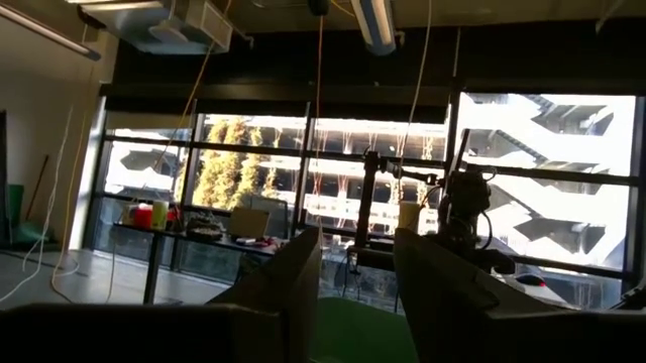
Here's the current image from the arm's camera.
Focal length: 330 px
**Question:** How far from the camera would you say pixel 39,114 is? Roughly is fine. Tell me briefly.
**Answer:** The camera is 349 cm from pixel 39,114.

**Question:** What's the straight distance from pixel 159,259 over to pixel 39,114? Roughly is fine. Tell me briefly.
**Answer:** About 228 cm apart.

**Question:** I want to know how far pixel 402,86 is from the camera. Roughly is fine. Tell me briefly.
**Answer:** Maybe 312 cm.

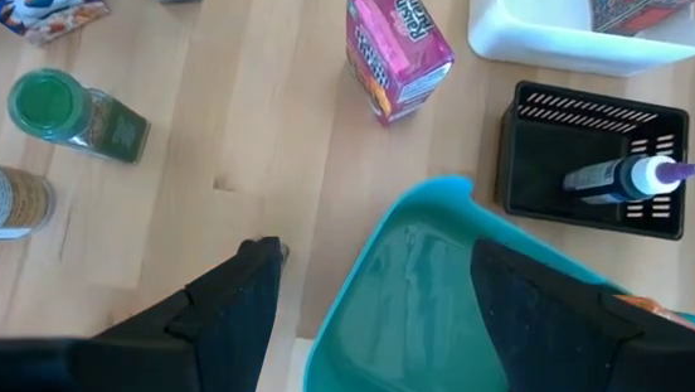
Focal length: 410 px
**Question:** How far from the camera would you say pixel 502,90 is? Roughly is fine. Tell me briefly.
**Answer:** The camera is 39 cm from pixel 502,90.

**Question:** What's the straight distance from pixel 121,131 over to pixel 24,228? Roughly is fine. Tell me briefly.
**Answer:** About 11 cm apart.

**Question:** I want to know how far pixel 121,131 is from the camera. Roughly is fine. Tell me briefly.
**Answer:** Maybe 31 cm.

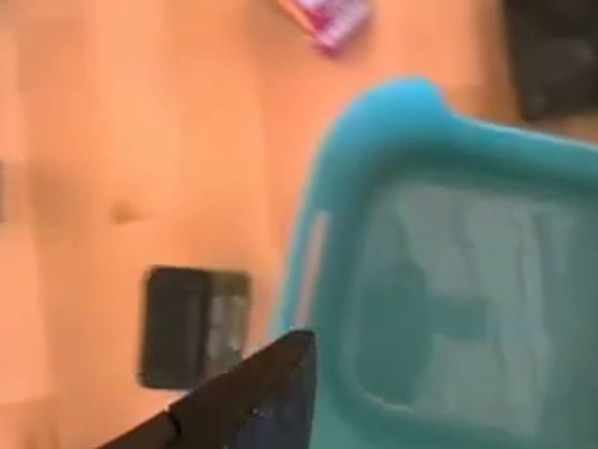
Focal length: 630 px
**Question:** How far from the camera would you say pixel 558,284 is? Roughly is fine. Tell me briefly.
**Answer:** The camera is 35 cm from pixel 558,284.

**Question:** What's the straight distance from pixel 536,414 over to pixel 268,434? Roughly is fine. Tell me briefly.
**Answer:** About 31 cm apart.

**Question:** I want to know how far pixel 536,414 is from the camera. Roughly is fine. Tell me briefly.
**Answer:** Maybe 35 cm.

